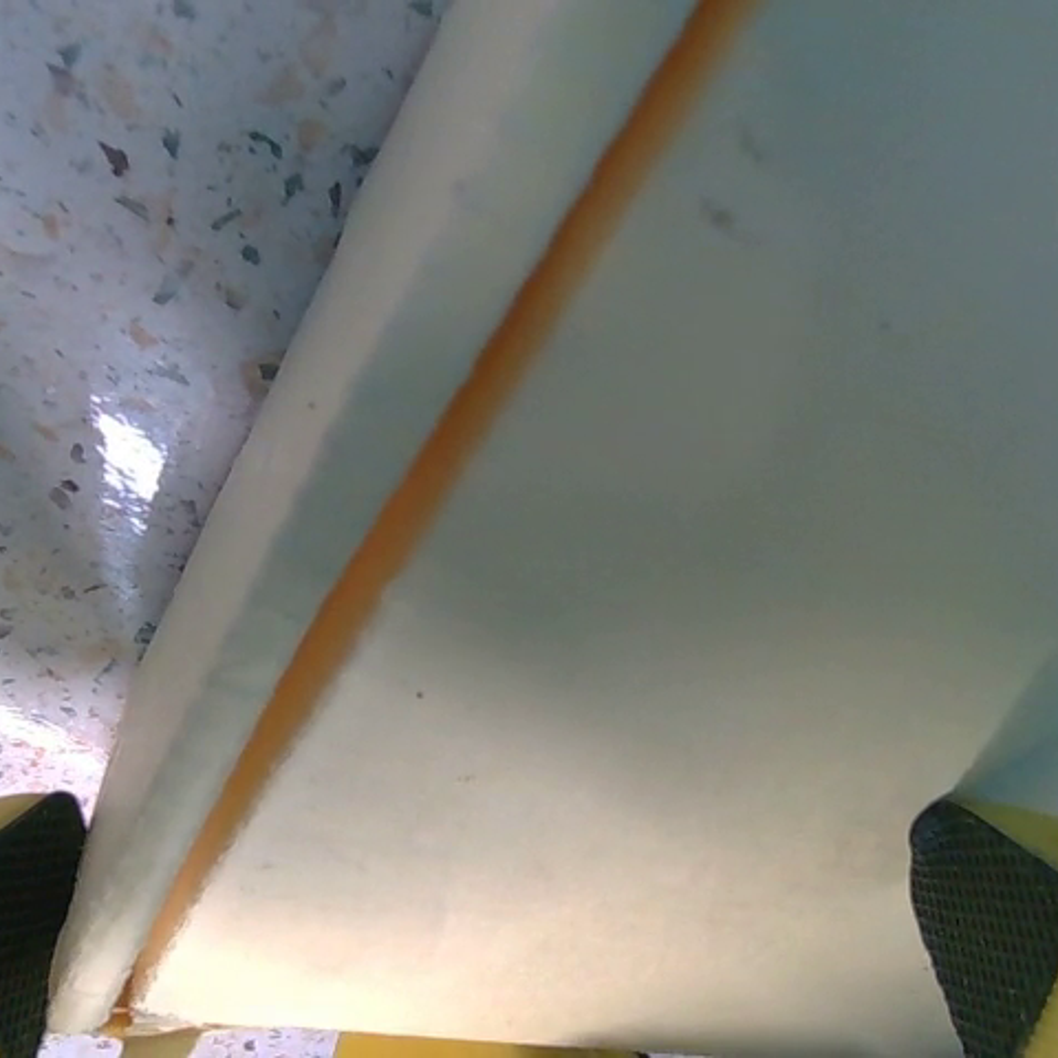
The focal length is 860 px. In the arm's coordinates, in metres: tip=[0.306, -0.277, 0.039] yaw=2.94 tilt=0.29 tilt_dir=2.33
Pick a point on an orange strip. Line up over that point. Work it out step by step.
Orange strip: at (679, 78)
Spot straight below the gripper: (498, 843)
Error right in the picture ≈ 0.012 m
Error up in the picture ≈ 0.074 m
Picture right, in the arm's axes = (cos(yaw), sin(yaw)) = (cos(2.94), sin(2.94)) = (-0.980, 0.200)
Picture up, in the arm's axes = (-sin(yaw), cos(yaw)) = (-0.200, -0.980)
Move = error right × picture right + error up × picture up = 0.012 × (-0.980, 0.200) + 0.074 × (-0.200, -0.980) = (-0.027, -0.070) m
Goal = tip + move = (0.306, -0.277) + (-0.027, -0.070) = (0.279, -0.347) m
Length of the move = √((-0.027)² + (-0.070)²) = 0.075 m
Lined up to begin with (within 0.02 m)? 0.075 ≥ 0.02, so no
